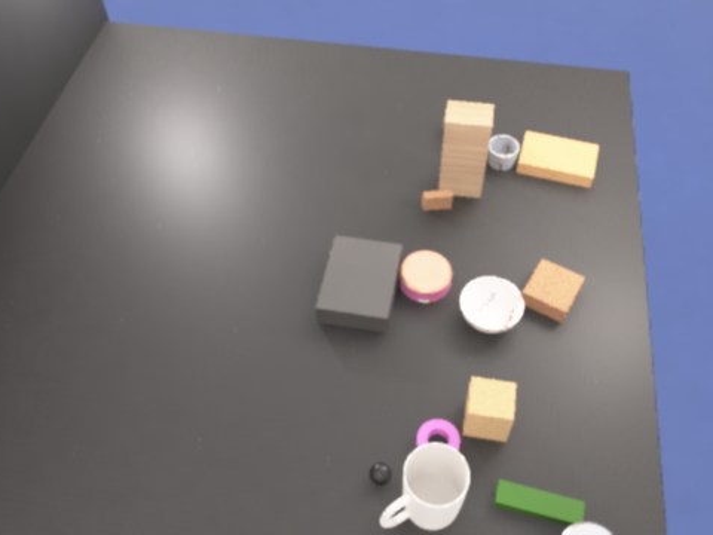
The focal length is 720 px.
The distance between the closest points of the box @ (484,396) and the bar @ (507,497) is 6.2 cm.
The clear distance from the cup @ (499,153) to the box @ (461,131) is 2.8 cm.
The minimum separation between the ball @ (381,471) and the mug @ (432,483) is 2.4 cm.
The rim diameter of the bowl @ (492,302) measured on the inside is 9.5 cm.
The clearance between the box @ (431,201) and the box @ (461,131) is 1.7 cm.
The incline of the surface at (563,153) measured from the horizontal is 0°.
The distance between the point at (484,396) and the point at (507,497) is 13.6 cm.
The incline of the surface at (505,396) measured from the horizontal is 0°.
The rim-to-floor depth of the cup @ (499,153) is 3.7 cm.
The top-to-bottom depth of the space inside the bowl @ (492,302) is 3.6 cm.
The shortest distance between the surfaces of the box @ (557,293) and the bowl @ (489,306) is 0.9 cm.
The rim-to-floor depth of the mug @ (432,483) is 9.6 cm.
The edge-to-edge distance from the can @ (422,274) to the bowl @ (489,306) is 2.9 cm.
